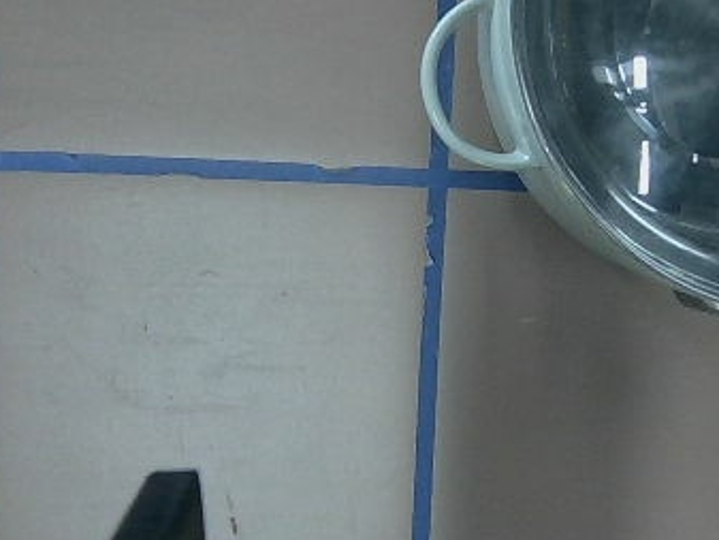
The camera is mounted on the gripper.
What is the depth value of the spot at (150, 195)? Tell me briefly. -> Approximately 52.1 cm.
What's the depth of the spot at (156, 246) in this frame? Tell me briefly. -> Estimated at 52.5 cm.
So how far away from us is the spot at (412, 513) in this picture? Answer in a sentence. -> It's about 54.0 cm away.
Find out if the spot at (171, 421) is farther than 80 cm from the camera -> No
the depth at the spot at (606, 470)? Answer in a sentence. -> The camera is 53.1 cm from the spot at (606, 470).
